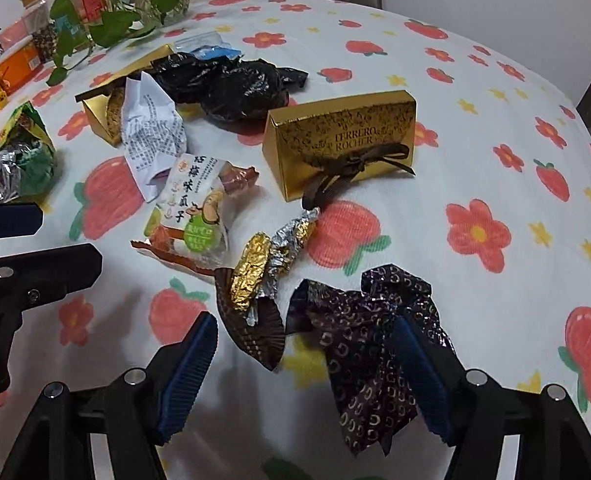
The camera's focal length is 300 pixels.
Question: I need to know: is the dark patterned wrapper @ (368, 357) nearer the camera than the gold foil @ (251, 276) is?
(1) Yes
(2) No
Answer: 1

Question: Estimate the camera's range to the tablecloth @ (501, 171).
(1) 211 mm
(2) 137 mm
Answer: 1

Question: Distance from the tablecloth @ (501, 171) to the brown pleated paper cup @ (256, 333)?
(1) 234 mm
(2) 949 mm
(3) 116 mm
(4) 471 mm
Answer: 1

